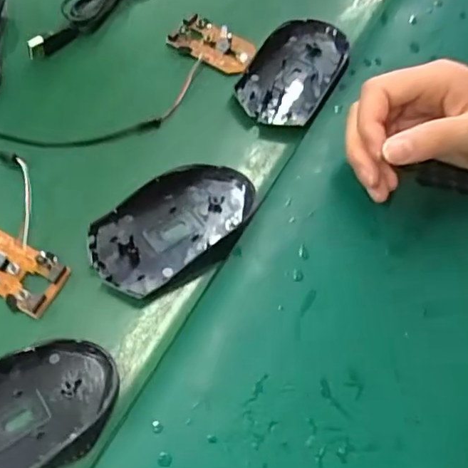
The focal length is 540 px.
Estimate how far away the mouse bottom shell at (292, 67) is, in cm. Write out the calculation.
Edge pixels: (324, 21), (258, 125)
True span ≈ 9.4 cm
Span in the image = √((324 − 258)² + (125 − 21)²) = 123 px
Distance = focal length × true span / span in the image = 540 × 9.4 / 123 = 41.3 cm
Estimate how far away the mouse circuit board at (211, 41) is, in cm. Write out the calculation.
Edge pixels: (177, 27), (249, 64)
True span ≈ 6.5 cm
Span in the image = √((249 − 177)² + (64 − 27)²) = 81 px
Distance = focal length × true span / span in the image = 540 × 6.5 / 81 = 43.3 cm
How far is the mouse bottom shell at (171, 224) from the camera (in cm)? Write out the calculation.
Edge pixels: (98, 275), (247, 177)
True span ≈ 11.6 cm
Span in the image = √((247 − 98)² + (275 − 177)²) = 178 px
Distance = focal length × true span / span in the image = 540 × 11.6 / 178 = 35.2 cm
